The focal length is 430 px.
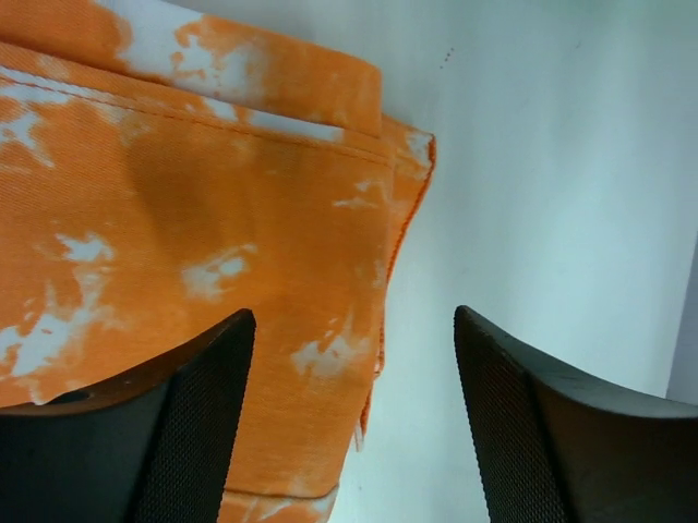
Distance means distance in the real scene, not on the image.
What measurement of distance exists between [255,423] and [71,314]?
8.1 cm

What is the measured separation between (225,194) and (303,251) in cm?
3.8

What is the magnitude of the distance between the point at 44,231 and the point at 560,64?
0.972 feet

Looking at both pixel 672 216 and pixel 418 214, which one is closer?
pixel 418 214

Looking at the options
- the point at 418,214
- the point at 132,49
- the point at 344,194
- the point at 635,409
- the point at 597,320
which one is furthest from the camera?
the point at 597,320

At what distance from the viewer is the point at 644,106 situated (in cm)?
31.8

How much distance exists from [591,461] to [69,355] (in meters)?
0.175

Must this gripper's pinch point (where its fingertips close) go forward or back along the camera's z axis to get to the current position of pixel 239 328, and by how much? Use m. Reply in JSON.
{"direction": "back", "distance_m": 0.020}

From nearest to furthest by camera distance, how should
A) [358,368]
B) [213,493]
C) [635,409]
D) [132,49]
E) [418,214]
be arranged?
1. [635,409]
2. [213,493]
3. [132,49]
4. [358,368]
5. [418,214]

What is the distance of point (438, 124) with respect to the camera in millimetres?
250

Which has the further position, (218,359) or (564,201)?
(564,201)

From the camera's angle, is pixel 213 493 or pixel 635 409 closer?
pixel 635 409

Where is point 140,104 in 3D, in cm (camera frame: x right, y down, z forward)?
(-6.5, -4.8, 12.7)

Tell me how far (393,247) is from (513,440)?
15.4cm

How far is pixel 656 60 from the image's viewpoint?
310 mm

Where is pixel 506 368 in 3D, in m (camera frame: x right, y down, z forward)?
(0.034, 0.024, 0.096)

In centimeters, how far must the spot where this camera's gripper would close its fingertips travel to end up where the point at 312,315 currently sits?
3.5

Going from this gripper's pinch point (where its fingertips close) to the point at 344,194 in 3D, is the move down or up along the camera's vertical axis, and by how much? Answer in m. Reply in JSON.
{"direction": "up", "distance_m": 0.045}

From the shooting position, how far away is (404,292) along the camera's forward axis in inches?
10.67

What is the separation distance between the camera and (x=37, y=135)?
0.120 metres

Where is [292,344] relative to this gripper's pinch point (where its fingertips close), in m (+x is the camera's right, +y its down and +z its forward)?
(-0.024, 0.016, 0.030)

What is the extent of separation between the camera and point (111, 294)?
15.7cm

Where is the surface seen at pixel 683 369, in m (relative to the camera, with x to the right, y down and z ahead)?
(0.352, 0.115, 0.454)

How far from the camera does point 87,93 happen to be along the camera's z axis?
122mm

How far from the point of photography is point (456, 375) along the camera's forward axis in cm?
30.9

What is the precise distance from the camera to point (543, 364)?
9.3cm

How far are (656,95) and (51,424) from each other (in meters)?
0.405
